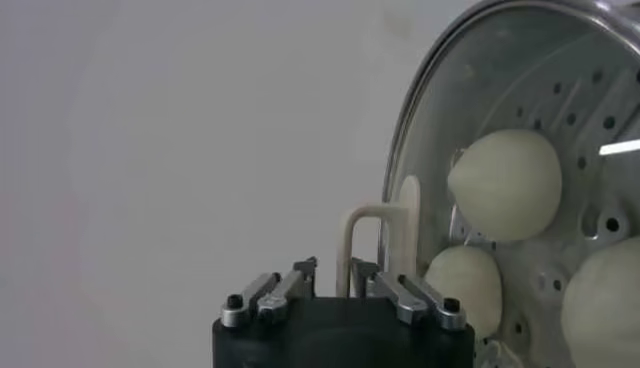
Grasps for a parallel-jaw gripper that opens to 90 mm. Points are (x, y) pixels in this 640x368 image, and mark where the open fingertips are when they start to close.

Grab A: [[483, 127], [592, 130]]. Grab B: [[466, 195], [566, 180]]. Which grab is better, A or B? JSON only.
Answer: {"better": "B", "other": "slips"}

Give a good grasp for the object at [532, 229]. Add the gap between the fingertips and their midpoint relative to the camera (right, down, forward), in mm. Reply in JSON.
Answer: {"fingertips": [[492, 249], [508, 121]], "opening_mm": 86, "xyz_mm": [119, 1, 218]}

